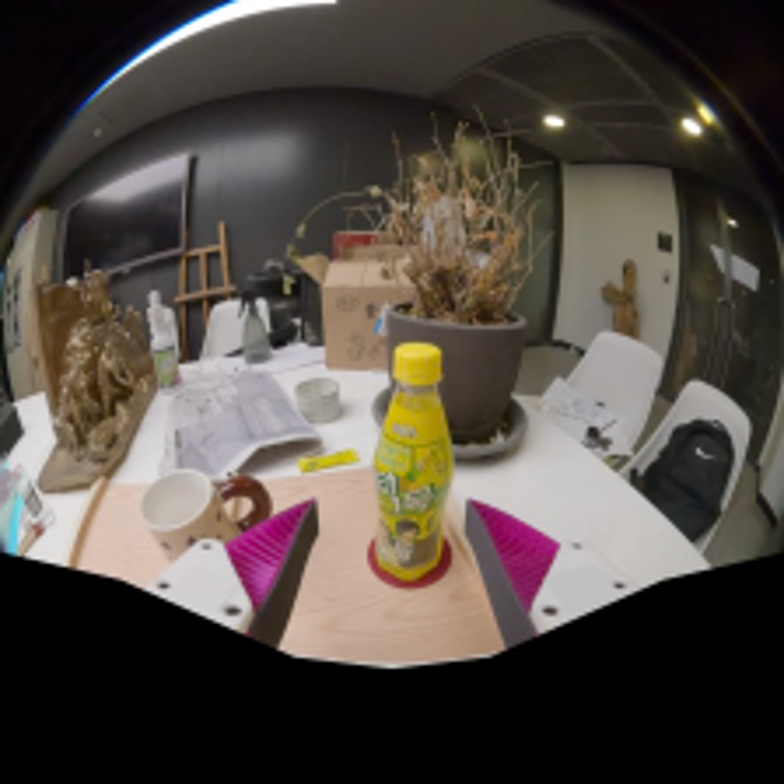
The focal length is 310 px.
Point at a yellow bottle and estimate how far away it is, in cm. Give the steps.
Pixel: (414, 467)
Edge pixels: (376, 462), (453, 462)
Span in pixels = 453 - 376 = 77 px
Actual span ≈ 5.4 cm
Distance = focal length * actual span / span in pixels = 310 * 5.4 / 77 = 21.7 cm
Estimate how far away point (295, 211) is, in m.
1.949
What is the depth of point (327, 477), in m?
0.410
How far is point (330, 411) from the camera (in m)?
0.543
